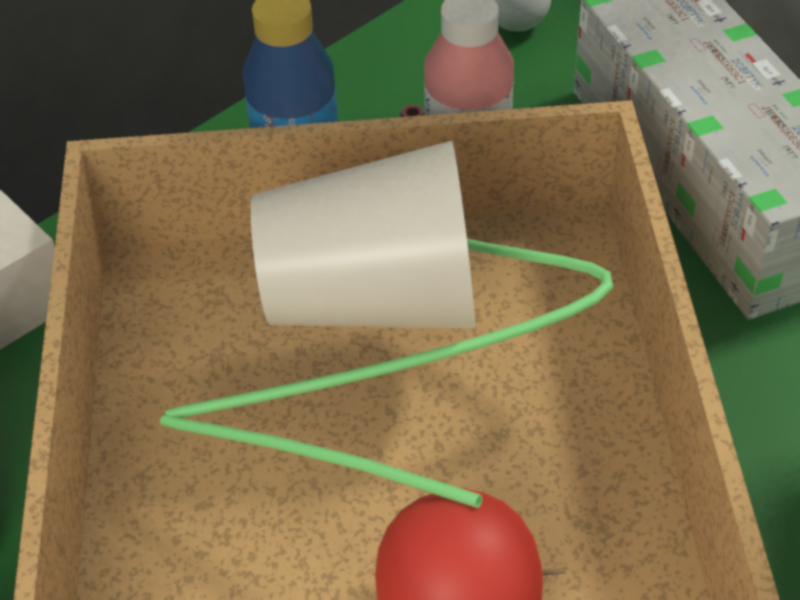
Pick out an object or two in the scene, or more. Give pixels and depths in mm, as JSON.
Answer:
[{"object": "cup", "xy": [367, 246], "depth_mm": 623}]

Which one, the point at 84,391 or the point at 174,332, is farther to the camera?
the point at 174,332

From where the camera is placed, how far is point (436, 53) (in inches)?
29.48

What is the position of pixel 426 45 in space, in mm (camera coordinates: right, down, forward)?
(17, -164, 904)

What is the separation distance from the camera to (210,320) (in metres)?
0.747

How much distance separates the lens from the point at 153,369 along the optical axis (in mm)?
726

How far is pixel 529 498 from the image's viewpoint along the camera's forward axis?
667 millimetres

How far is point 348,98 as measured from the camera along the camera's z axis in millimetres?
871

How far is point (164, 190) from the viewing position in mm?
758

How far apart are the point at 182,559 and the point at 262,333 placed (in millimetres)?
140

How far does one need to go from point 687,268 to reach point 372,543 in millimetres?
244

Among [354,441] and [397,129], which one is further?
[397,129]

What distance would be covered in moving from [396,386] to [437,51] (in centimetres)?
18.1

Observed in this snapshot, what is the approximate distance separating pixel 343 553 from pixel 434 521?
0.298ft

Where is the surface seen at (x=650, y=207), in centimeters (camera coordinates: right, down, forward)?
(12.4, -4.6, 69.4)

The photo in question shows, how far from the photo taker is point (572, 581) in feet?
2.089

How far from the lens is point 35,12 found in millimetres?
1093
